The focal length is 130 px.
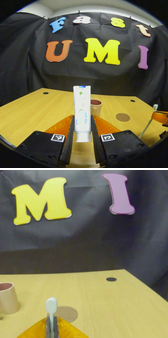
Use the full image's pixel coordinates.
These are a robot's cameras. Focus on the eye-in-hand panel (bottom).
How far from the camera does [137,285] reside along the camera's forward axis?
526 millimetres

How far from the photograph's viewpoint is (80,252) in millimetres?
703

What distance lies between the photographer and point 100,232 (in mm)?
673

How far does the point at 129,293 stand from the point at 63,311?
0.274 metres

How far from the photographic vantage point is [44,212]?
0.654 m

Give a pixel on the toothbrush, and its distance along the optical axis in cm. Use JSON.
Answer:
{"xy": [51, 307], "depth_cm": 12.5}

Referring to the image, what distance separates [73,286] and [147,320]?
1.218 ft

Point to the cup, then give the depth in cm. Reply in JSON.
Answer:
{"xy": [5, 298], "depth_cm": 29.5}

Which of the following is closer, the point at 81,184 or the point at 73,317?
the point at 73,317

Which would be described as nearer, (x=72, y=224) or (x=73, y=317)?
(x=73, y=317)

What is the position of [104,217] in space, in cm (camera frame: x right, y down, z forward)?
(12.0, -22.8, 64.8)

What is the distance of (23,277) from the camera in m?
0.656

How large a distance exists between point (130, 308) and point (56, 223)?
590mm

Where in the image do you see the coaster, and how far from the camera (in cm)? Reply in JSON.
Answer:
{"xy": [67, 313], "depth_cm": 33.7}

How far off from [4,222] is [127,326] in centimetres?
87.2

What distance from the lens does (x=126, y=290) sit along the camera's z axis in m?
0.485

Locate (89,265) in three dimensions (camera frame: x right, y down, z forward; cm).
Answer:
(3.3, 7.4, 73.0)

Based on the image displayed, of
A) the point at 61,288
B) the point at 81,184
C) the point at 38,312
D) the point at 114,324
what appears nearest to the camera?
the point at 114,324

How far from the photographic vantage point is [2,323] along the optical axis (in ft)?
0.795

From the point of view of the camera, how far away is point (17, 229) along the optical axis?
659 millimetres
